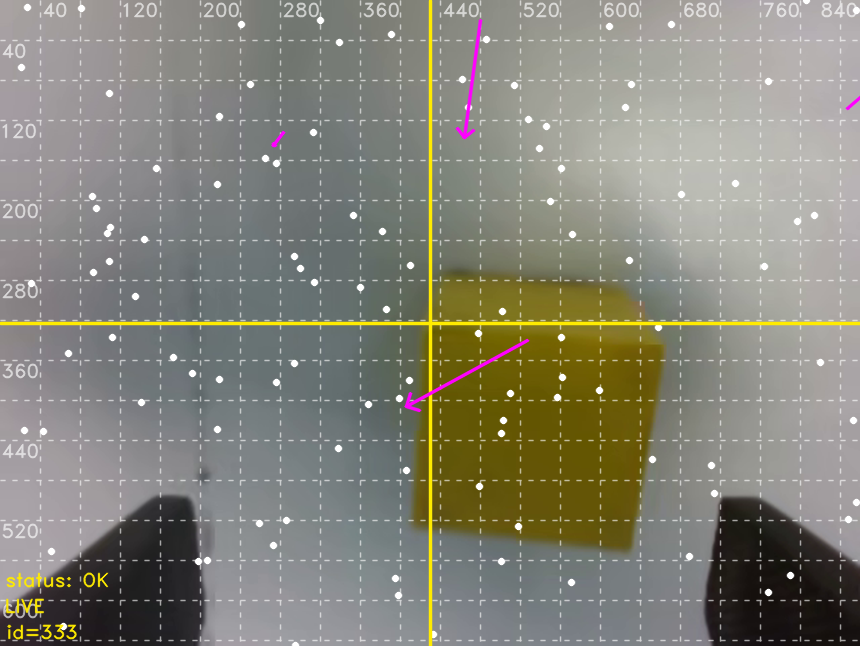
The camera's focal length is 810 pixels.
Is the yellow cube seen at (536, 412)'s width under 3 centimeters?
no
